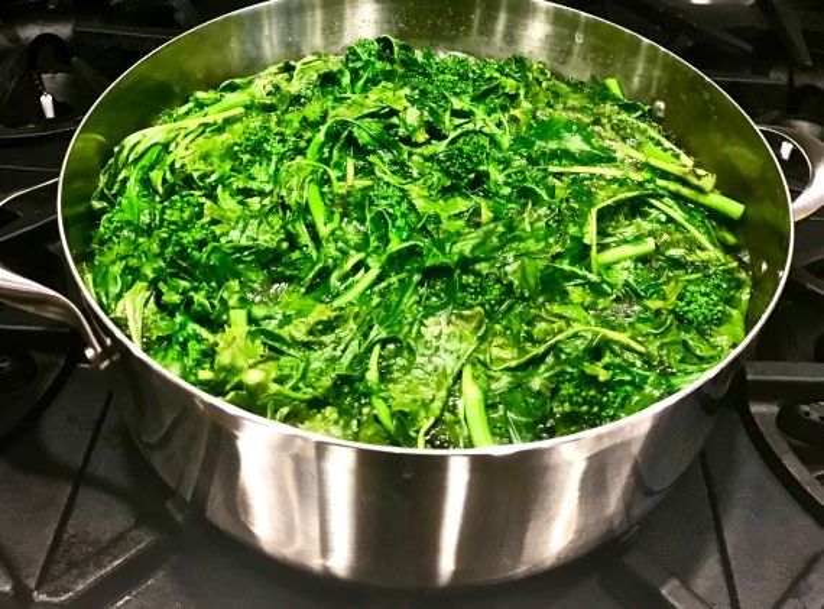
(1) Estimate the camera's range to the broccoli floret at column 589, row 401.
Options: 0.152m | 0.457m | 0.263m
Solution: 0.457m
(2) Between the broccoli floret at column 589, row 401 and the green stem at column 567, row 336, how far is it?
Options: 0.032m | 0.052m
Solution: 0.032m
